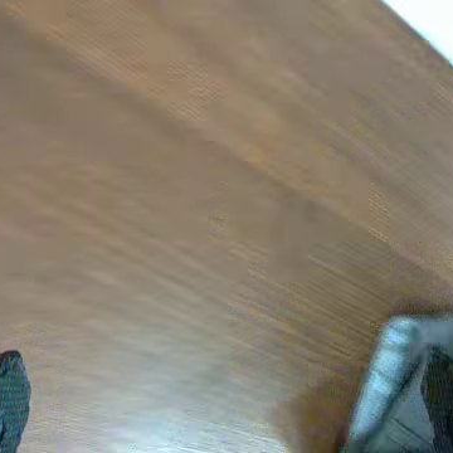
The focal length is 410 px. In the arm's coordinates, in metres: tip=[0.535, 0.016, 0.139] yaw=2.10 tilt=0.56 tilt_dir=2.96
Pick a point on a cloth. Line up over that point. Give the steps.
Cloth: at (393, 370)
Going straight down, the gripper lands at: (129, 275)
Gap right in the image ≈ 0.197 m
Gap up in the image ≈ -0.084 m
Image right, in the arm's axes = (cos(yaw), sin(yaw)) = (cos(2.10), sin(2.10)) = (-0.505, 0.863)
Image up, in the arm's axes = (-sin(yaw), cos(yaw)) = (-0.863, -0.505)
Move = gap right × image right + gap up × image up = 0.197 × (-0.505, 0.863) + (-0.084) × (-0.863, -0.505) = (-0.027, 0.212) m
Target = tip + move = (0.535, 0.016) + (-0.027, 0.212) = (0.508, 0.228) m
Distance to move = √((-0.027)² + 0.212²) = 0.214 m
Already lined up (within 0.02 m)? 0.214 ≥ 0.02, so no
